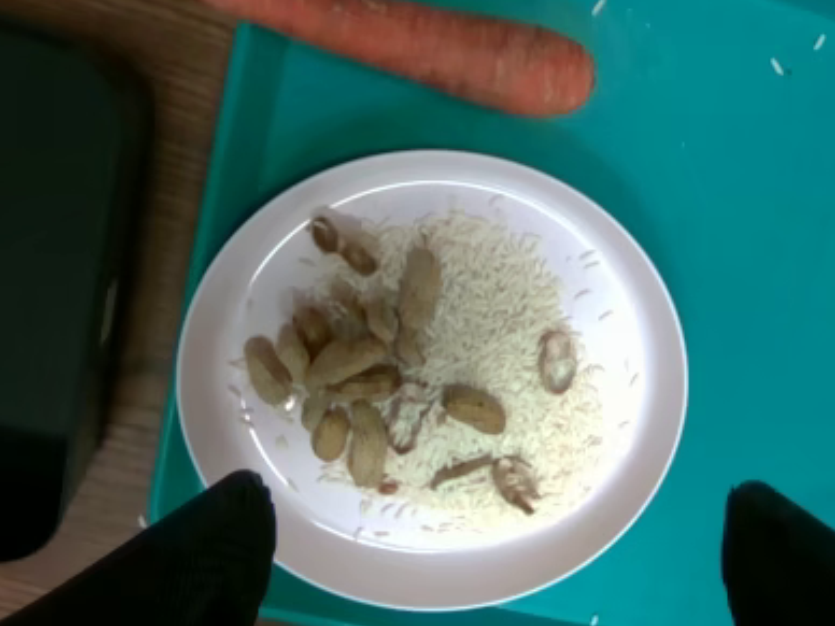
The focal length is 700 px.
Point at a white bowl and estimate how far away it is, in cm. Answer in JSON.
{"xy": [409, 568], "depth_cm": 28.8}
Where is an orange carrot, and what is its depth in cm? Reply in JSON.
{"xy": [502, 63], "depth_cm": 21.7}
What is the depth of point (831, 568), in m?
0.068
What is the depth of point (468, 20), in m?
0.218
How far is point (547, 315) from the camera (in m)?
0.263
